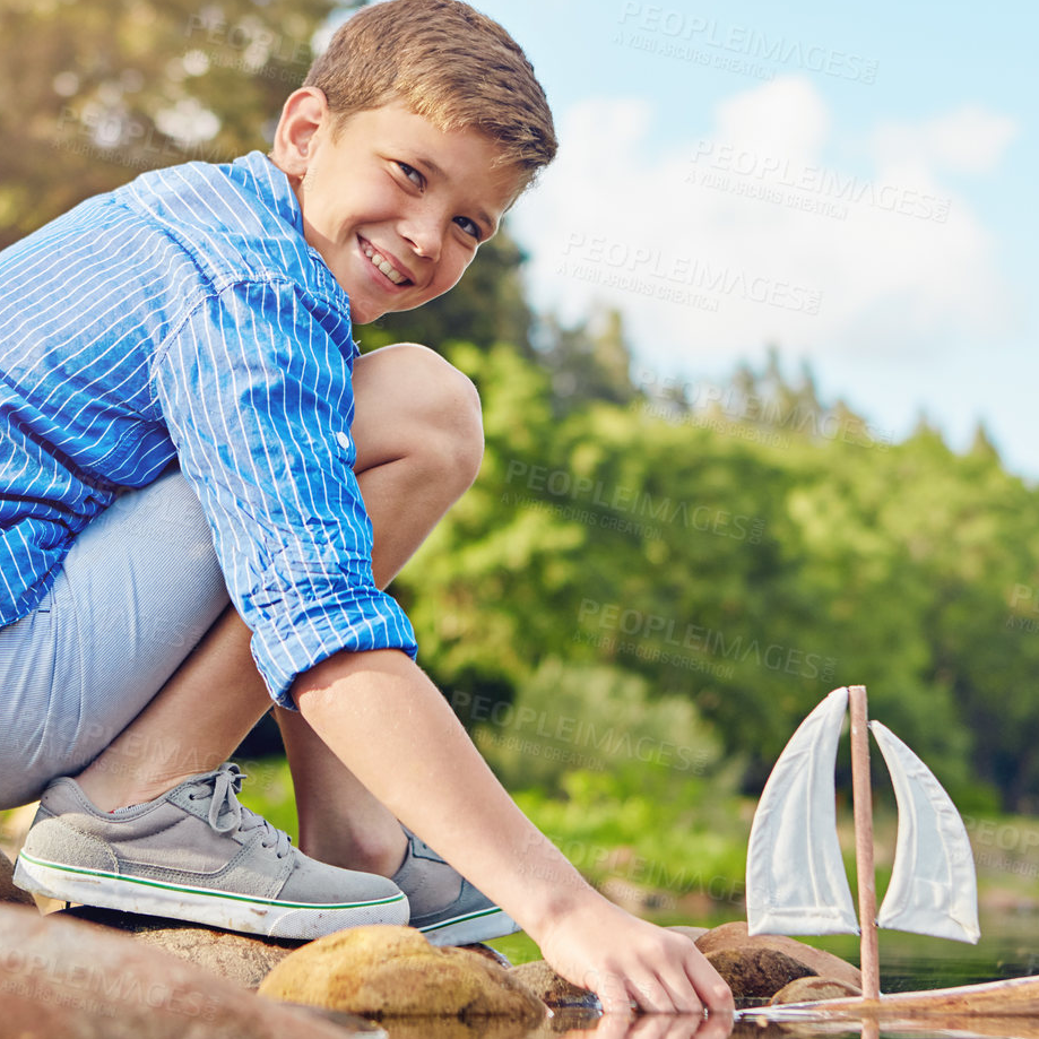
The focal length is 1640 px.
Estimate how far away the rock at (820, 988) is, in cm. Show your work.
Opposite edges: (770, 997), (860, 989)
Real size ≈ 15.0 cm
Apparent size = √((860 − 770)² + (997 − 989)²) = 90 px
Distance from the camera = focal length × real size / apparent size = 1640 × 15.0 / 90 = 273.3 cm
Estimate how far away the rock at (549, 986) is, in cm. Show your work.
Opposite edges: (524, 962), (595, 1009)
Real size ≈ 13.9 cm
Apparent size = √((595 − 524)² + (1009 − 962)²) = 85 px
Distance from the camera = focal length × real size / apparent size = 1640 × 13.9 / 85 = 268.2 cm
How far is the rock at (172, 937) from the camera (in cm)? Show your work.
Opposite edges: (58, 910), (293, 949)
Real size ≈ 36.5 cm
Apparent size = √((293 − 58)² + (949 − 910)²) = 238 px
Distance from the camera = focal length × real size / apparent size = 1640 × 36.5 / 238 = 251.5 cm
